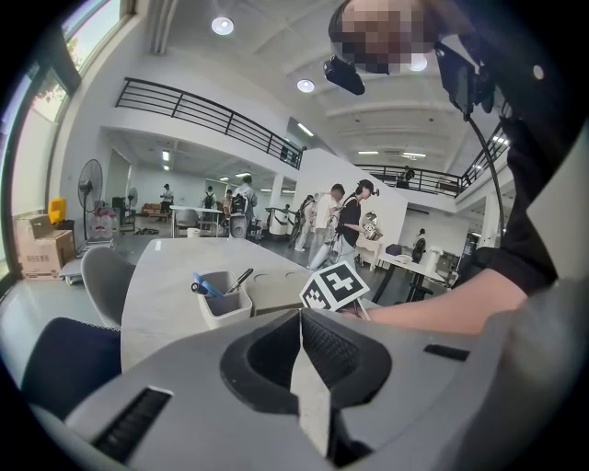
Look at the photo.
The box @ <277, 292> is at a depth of 38 cm.
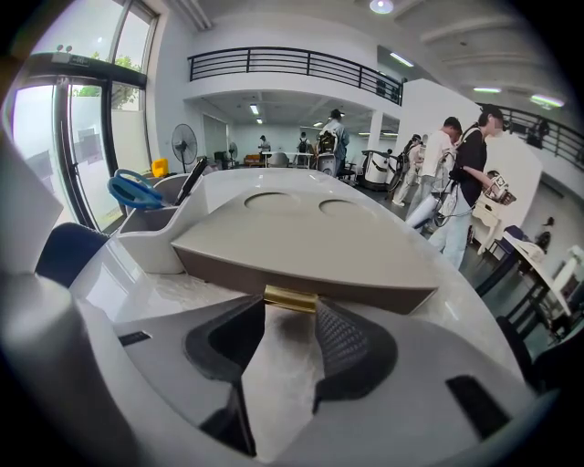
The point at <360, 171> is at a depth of 321 cm.
